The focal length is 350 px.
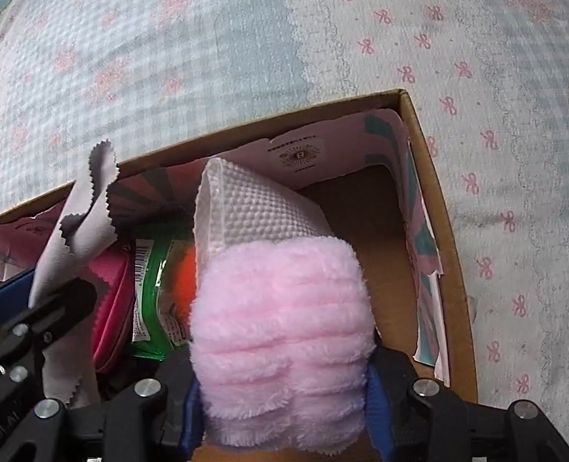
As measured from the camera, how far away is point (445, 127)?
0.220 meters

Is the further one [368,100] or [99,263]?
[99,263]

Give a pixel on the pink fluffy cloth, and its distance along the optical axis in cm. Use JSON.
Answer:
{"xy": [280, 334], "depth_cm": 9.1}

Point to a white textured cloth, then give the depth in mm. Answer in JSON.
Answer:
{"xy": [249, 215], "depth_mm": 158}

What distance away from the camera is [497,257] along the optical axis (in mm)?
204

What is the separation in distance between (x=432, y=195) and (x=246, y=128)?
0.087 m

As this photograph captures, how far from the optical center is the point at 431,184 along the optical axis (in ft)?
0.434

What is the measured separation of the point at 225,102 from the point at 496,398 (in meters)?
0.305

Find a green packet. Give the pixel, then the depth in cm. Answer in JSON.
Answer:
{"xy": [155, 294], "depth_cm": 21.7}

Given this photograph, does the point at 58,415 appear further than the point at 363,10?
No

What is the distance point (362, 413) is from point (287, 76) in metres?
0.238

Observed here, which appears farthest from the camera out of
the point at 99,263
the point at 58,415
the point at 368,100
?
the point at 99,263

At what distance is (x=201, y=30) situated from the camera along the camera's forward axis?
276 mm

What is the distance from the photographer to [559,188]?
0.194 metres

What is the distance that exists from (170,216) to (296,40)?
172 mm

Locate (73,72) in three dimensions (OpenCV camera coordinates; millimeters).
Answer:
(-244, -185, 318)

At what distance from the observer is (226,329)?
0.090 meters

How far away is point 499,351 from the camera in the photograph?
0.640 ft

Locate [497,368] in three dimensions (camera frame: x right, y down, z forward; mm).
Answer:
(148, 95, 194)

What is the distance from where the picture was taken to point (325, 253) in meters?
0.105
